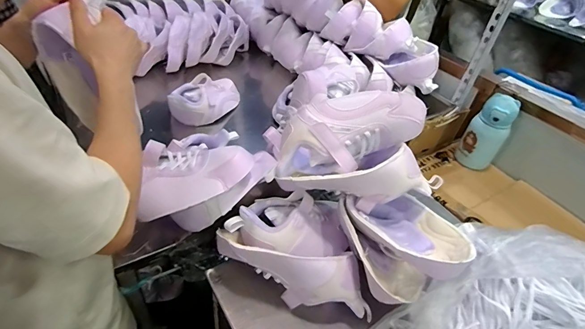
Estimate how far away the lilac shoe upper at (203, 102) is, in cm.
87.4
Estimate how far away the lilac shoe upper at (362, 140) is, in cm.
52.7
